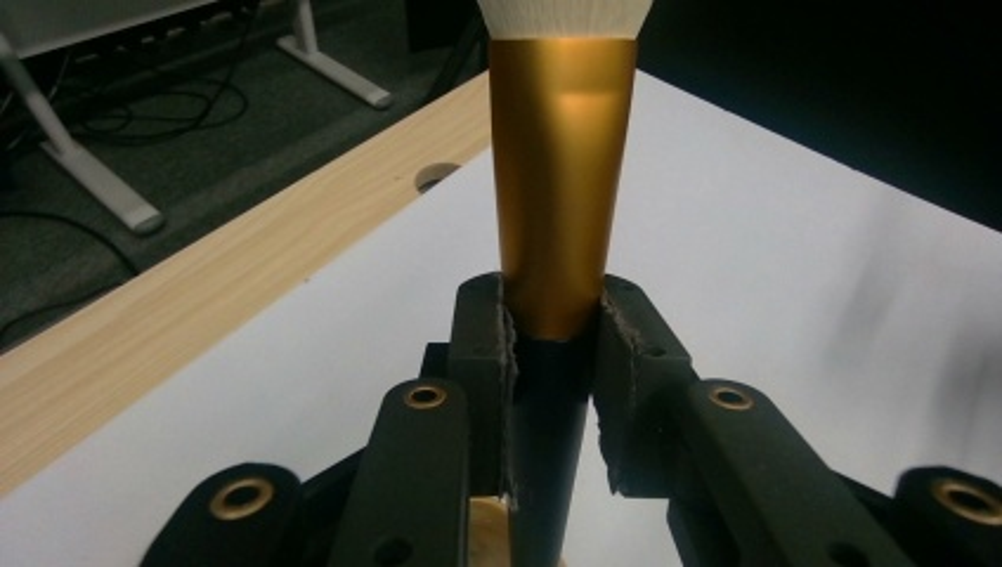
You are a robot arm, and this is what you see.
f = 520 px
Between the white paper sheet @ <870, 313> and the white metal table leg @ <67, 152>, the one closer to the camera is the white paper sheet.
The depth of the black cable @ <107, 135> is 1301 mm.
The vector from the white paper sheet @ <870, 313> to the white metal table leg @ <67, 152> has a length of 1607 mm.
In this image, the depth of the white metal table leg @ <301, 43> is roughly 1564 mm.
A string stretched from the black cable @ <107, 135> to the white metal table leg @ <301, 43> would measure 594 mm.
